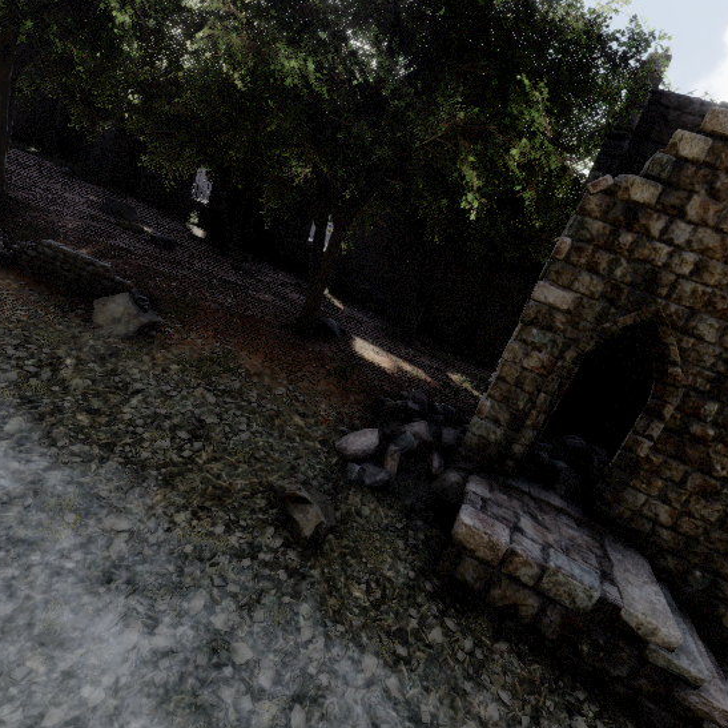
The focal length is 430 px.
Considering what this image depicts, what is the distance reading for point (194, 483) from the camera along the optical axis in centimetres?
705

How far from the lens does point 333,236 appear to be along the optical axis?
1209cm

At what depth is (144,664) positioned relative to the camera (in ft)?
15.5

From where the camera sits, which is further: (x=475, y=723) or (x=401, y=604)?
(x=401, y=604)

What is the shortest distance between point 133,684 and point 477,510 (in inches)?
207

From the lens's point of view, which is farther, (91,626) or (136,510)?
(136,510)

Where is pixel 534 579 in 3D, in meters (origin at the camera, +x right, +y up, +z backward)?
(2.66, -3.38, -6.49)

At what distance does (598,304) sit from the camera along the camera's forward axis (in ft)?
25.4

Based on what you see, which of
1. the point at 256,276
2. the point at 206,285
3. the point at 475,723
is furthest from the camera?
the point at 256,276

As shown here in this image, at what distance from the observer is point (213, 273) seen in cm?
1572

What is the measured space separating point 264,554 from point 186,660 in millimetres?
1697

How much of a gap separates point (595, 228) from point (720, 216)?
183cm

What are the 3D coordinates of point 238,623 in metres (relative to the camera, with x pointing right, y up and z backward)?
(-1.63, -3.38, -5.44)

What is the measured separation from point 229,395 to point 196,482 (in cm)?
249

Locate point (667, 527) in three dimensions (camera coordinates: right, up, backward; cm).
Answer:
(570, -309, -782)

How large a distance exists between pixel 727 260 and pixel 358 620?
8196 mm

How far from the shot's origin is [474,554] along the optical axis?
676 cm

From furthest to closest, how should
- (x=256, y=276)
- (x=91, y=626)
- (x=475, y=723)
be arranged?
(x=256, y=276) → (x=475, y=723) → (x=91, y=626)

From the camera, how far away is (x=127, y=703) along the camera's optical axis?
4.40 meters

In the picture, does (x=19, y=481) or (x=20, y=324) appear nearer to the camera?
(x=19, y=481)

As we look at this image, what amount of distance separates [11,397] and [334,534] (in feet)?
19.6

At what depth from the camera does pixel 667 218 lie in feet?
23.7

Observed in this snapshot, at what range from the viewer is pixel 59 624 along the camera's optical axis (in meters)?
4.75
